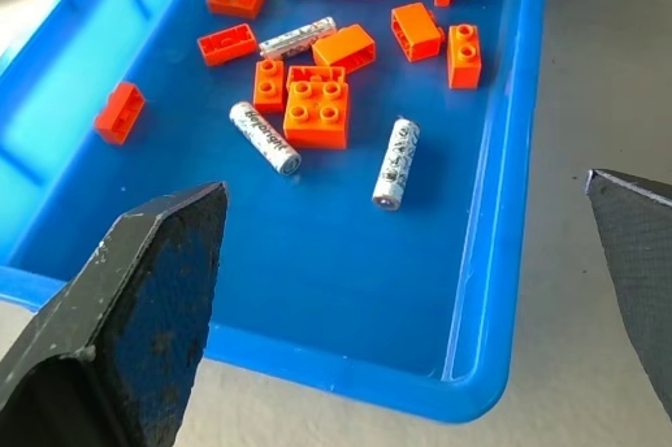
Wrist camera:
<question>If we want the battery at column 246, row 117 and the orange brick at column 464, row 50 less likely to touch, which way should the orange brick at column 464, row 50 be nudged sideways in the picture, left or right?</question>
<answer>right</answer>
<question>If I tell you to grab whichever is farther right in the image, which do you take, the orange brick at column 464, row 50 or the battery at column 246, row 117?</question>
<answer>the orange brick</answer>
